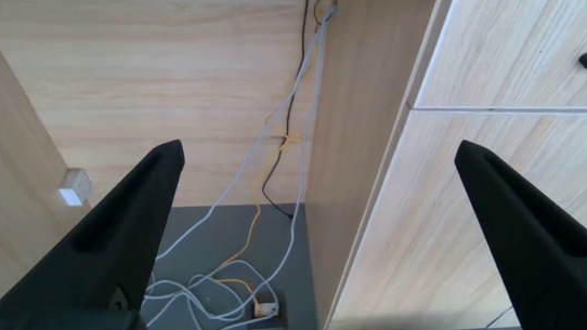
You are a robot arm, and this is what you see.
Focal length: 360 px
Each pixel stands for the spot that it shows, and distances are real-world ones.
* **est. distance pixel x=80, y=23 to pixel x=412, y=195:** 0.787 m.
* **pixel x=80, y=23 range from camera:** 0.802 m.
* **measured depth of the cabinet located at x=440, y=213:** 0.542 m.
* **measured distance the cabinet located at x=440, y=213 to pixel x=221, y=237:** 0.803 m.
* **pixel x=481, y=113–pixel x=61, y=199 distance:** 1.090 m.
* **further back: pixel x=412, y=195 or pixel x=481, y=113:** Pixel x=412, y=195.
